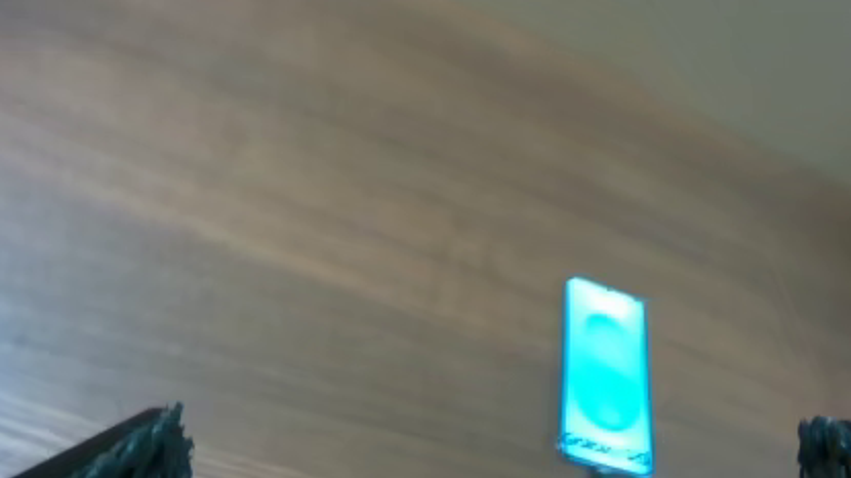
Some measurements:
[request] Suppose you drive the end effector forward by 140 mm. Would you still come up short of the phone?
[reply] Yes
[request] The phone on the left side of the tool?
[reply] No
